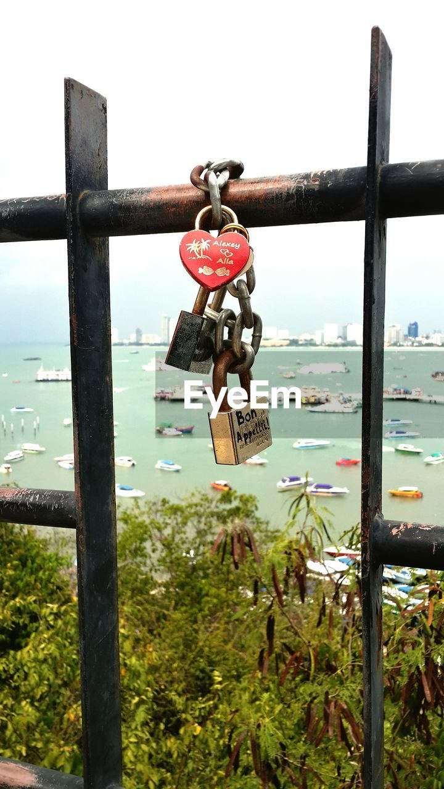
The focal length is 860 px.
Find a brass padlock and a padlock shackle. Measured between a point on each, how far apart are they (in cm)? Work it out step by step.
Brass padlock: pixel (236, 421), depth ≈ 60.0 cm
Padlock shackle: pixel (222, 375), depth ≈ 57.2 cm
Offset across the image ≈ 3.3 cm
Depth offset = 60.0 - 57.2 = 2.8 cm
Straight-line distance = sqrt(offset across the image^2 + depth offset^2) = sqrt(3.3^2 + 2.8^2) = 4.3 cm
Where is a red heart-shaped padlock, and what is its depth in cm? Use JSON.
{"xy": [214, 257], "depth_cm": 53.4}
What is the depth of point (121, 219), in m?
0.520
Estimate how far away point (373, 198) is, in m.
0.458
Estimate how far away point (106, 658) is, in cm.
55.2
